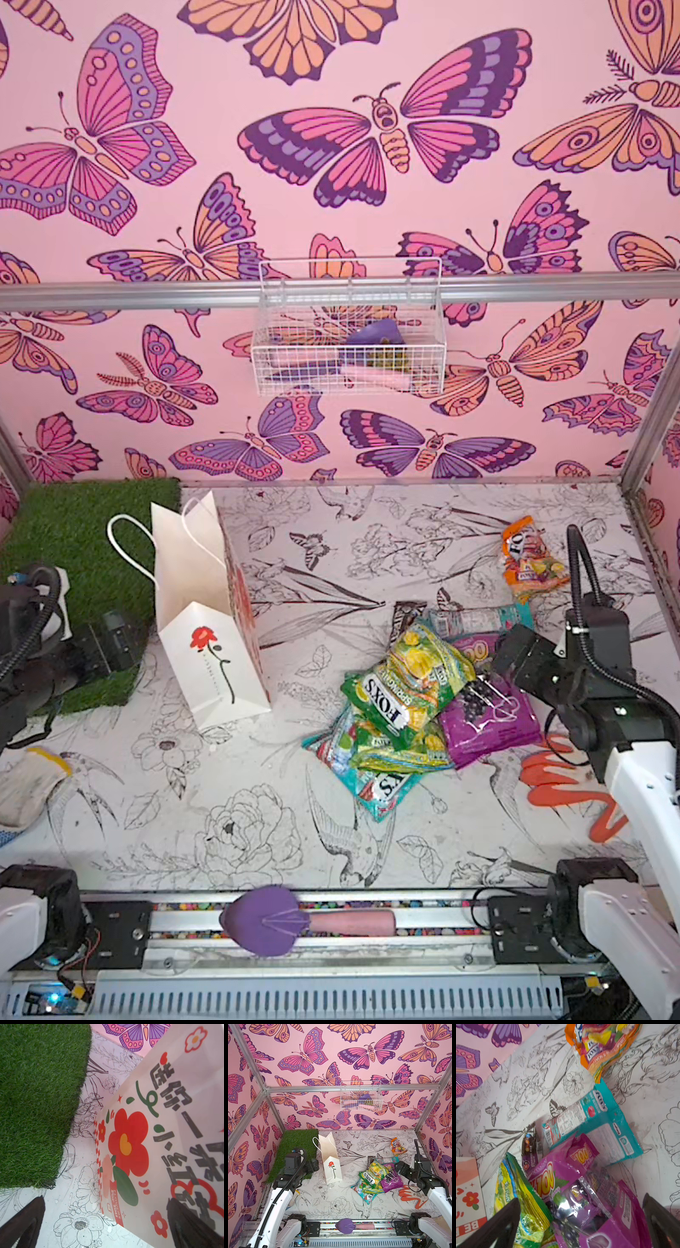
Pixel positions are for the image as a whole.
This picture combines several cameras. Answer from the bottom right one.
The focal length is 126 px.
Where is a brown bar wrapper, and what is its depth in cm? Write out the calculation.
Position in the image: (529, 1148)
Edge pixels: (522, 1147), (542, 1147)
Size in pixels = 542 - 522 = 20 px
Actual size ~ 4.2 cm
Depth = focal length * actual size / size in pixels = 126 * 4.2 / 20 = 26.5 cm
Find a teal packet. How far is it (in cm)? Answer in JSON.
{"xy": [599, 1124], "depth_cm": 20.5}
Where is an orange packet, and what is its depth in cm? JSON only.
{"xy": [601, 1047], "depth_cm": 21.2}
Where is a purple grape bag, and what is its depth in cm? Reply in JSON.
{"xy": [589, 1198], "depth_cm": 13.9}
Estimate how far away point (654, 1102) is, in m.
0.206
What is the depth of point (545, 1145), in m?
0.293
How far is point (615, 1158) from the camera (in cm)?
19.7
